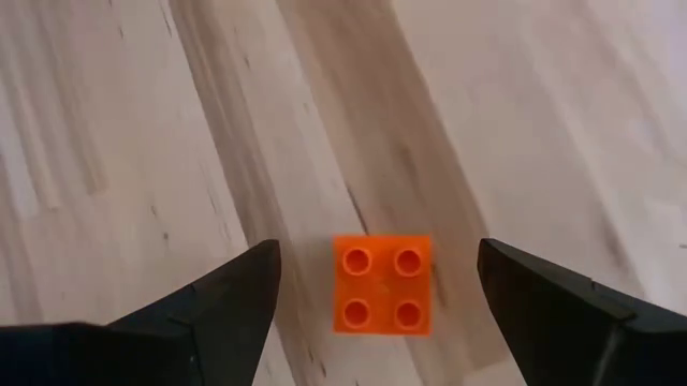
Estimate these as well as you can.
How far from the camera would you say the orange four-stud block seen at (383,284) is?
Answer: Depth: 4.3 inches.
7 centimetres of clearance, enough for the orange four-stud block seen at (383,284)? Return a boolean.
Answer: true
